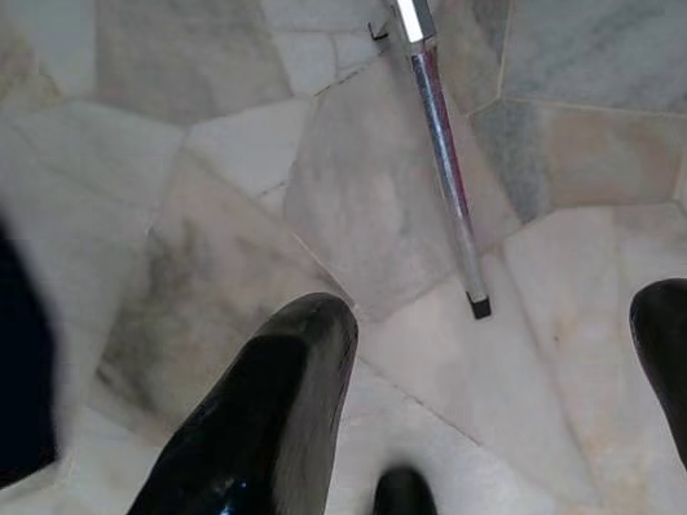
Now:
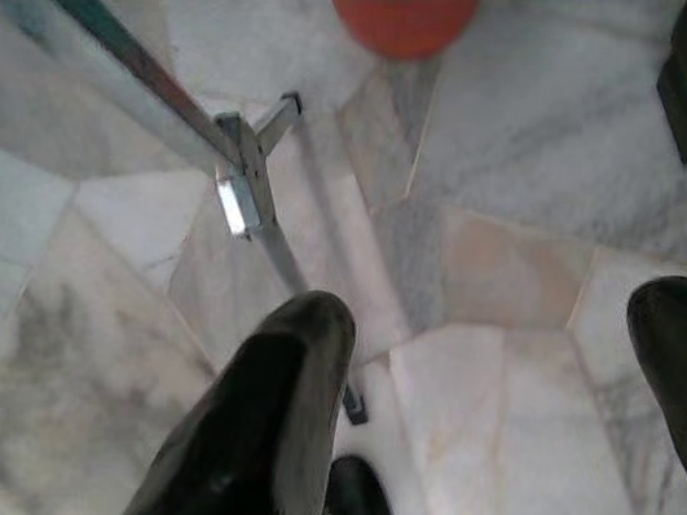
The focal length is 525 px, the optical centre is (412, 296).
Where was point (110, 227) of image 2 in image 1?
[222, 162]
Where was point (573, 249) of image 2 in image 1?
[669, 123]
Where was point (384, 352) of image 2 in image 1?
[497, 243]
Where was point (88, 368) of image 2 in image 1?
[216, 294]
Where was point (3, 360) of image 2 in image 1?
[138, 298]
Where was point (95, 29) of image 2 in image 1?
moved
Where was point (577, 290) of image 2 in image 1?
[679, 161]
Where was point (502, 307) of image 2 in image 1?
[606, 187]
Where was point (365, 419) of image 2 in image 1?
[488, 311]
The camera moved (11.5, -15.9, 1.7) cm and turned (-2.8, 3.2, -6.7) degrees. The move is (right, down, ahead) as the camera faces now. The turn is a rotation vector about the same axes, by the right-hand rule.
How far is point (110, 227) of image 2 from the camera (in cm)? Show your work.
In image 1: (222, 162)
Lens distortion: small
Without the rotation = (222, 162) rotated by (2.8, -3.2, 6.7) degrees = (204, 107)
Shift in y = 107 − 227 = -120 px
Pixels from centre = 107 − 296 = -189 px
Depth = (focal length × move down − pixels from centre × move ahead) ÷ shift = (525 × (-15.9) − (-189) × 1.7) ÷ (-120) = (-8347.5 − (-321.3)) ÷ (-120) = -8026.2 ÷ (-120) = 66.9 cm
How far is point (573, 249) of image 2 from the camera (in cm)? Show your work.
In image 1: (669, 123)
Lens distortion: small
Without the rotation = (669, 123) rotated by (2.8, -3.2, 6.7) degrees = (657, 129)
Shift in y = 129 − 249 = -120 px
Pixels from centre = 129 − 296 = -167 px
Depth = (focal length × move down − pixels from centre × move ahead) ÷ shift = (525 × (-15.9) − (-167) × 1.7) ÷ (-120) = (-8347.5 − (-283.9)) ÷ (-120) = -8063.6 ÷ (-120) = 67.2 cm
